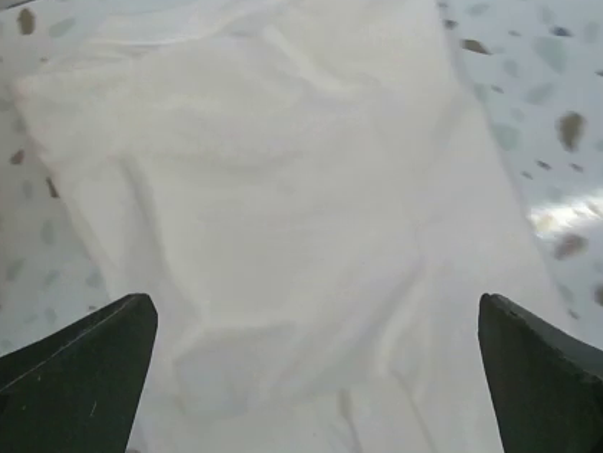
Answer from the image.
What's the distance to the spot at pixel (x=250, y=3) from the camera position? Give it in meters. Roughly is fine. Approx. 0.37 meters
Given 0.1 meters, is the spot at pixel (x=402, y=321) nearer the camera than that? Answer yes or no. No
